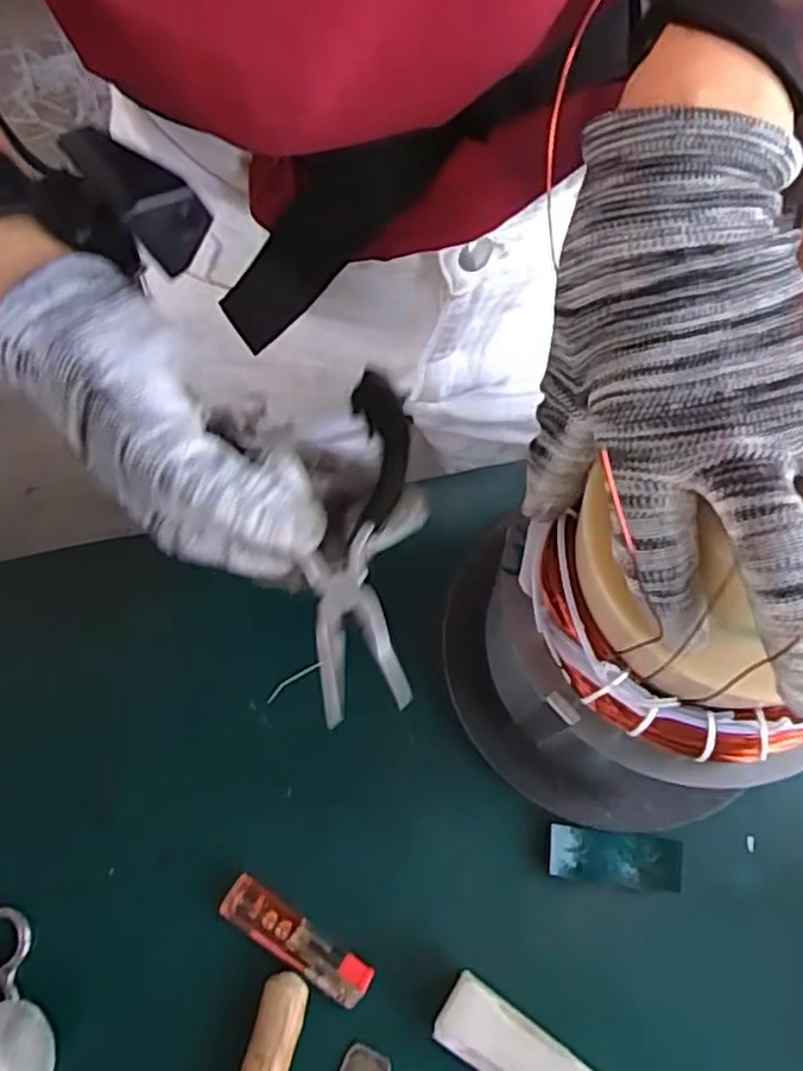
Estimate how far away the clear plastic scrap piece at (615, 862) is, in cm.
39.8
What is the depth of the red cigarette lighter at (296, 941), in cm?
38.6
